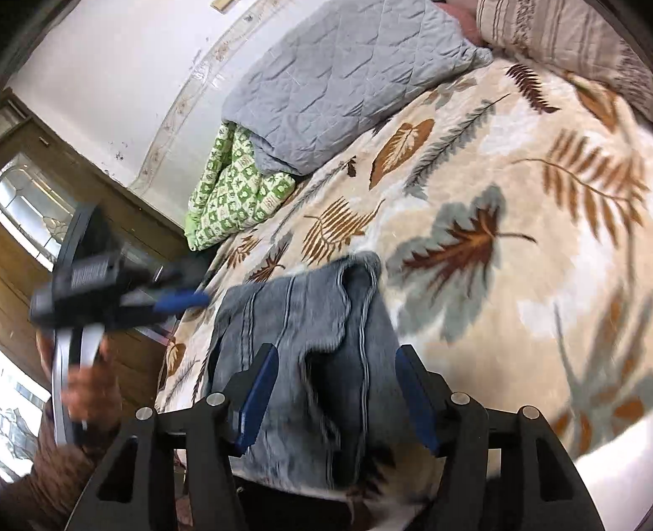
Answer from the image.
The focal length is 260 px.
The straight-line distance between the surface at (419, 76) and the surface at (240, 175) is 50.6 cm.
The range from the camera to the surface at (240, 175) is 63.4 cm.
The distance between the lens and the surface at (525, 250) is 15.4 cm.
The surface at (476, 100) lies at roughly 31.1 cm from the camera.
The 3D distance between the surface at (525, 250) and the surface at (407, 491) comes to 20.1 cm.
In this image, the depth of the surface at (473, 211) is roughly 21.6 cm.
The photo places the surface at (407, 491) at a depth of 12.2 cm.
